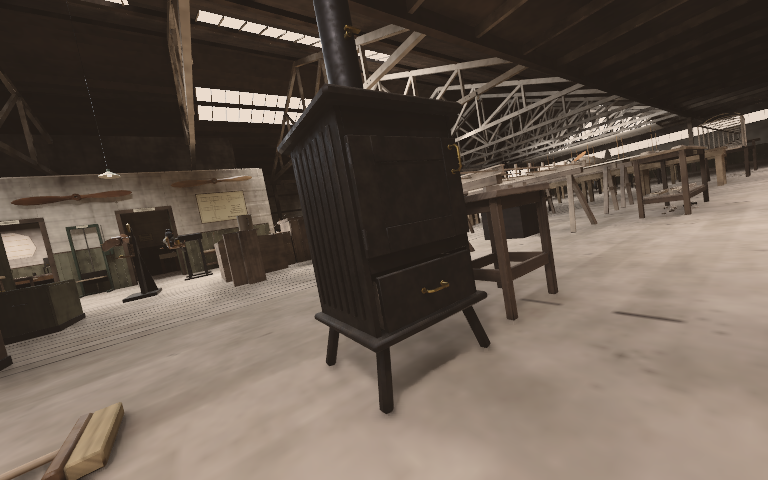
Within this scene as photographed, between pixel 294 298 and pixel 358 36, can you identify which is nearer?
pixel 294 298

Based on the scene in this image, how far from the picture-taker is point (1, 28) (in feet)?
25.288

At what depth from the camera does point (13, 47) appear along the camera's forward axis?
8.137 m

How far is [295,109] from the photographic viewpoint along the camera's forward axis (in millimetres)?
13997

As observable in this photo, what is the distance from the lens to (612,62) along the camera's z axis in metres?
9.477

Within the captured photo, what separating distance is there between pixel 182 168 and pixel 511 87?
18127 millimetres

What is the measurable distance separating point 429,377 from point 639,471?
550mm

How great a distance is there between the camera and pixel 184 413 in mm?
1020

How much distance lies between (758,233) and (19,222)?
12.958 metres

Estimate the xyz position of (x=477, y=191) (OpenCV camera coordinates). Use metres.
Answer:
(1.654, -0.858, 4.846)

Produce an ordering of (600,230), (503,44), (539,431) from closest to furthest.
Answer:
(539,431) < (600,230) < (503,44)

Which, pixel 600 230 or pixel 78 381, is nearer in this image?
pixel 78 381

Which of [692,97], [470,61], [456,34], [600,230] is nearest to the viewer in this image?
[600,230]

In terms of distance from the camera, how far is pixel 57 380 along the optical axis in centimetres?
158.9

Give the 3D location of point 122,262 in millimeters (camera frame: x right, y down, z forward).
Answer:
(-7630, 656, 7992)

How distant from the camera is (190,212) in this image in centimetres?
896.3

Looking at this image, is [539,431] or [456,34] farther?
[456,34]

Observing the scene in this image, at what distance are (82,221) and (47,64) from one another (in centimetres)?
578.5

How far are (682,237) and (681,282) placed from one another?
132.1 centimetres

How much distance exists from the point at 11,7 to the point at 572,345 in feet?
46.216

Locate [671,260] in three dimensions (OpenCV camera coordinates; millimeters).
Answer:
(1827, 130, 1741)

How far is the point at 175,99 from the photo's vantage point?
1123.4 centimetres

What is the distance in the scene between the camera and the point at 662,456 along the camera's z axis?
0.558 meters
